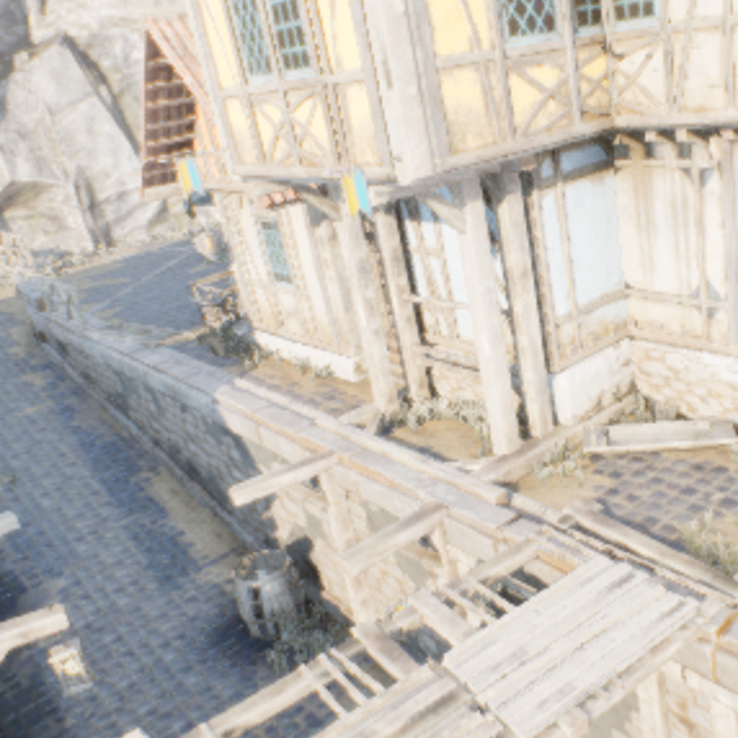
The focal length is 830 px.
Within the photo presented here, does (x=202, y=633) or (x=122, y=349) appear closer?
(x=202, y=633)

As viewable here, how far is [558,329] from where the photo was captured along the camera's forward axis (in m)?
10.6

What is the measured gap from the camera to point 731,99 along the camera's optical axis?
322 inches

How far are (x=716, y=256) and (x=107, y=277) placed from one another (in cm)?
2233

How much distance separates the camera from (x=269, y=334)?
17196 millimetres

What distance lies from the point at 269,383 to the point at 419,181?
789 cm

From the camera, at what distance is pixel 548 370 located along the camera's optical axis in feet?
35.2

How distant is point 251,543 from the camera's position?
16.3 m

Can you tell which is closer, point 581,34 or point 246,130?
point 581,34

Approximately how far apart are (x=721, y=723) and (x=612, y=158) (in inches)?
274

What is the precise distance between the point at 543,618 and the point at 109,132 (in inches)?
1782

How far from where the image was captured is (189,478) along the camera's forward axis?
1838 cm

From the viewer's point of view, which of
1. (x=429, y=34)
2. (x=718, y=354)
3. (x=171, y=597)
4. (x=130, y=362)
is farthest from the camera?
(x=130, y=362)

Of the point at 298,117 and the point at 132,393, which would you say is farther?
the point at 132,393

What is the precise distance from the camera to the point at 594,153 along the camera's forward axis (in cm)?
1038

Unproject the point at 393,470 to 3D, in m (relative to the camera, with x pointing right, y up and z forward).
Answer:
(0.39, -1.34, 11.01)

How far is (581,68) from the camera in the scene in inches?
362

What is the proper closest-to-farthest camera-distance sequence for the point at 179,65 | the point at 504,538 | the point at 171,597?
the point at 504,538, the point at 179,65, the point at 171,597

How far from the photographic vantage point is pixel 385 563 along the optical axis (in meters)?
12.0

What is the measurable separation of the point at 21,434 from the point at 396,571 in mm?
12796

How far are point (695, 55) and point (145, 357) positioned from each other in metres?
13.1

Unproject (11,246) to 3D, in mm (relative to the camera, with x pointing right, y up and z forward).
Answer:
(-12438, 4427, 32627)

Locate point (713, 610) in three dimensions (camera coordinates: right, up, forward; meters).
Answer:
(3.11, -2.18, 7.03)
